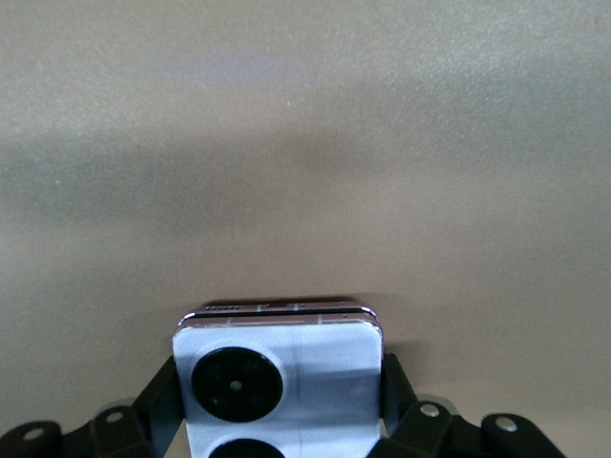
Operator: Find the depth of the phone seen at [277, 381].
A. 128 mm B. 249 mm
Robot: A
Operator: How far from the camera would you say pixel [478, 176] is?
A. 49 mm B. 211 mm C. 80 mm D. 130 mm
Robot: D
Operator: In terms of distance to the camera, which is greater: pixel [31, 149] or pixel [489, 395]?
A. pixel [31, 149] B. pixel [489, 395]
Robot: B
Operator: From where this photo was taken, how far away is pixel [543, 74]?
A. 64 mm B. 121 mm
Robot: B
Operator: What distance separates pixel [322, 23] from the camera?
A. 116 mm B. 61 mm C. 221 mm D. 32 mm
Robot: A
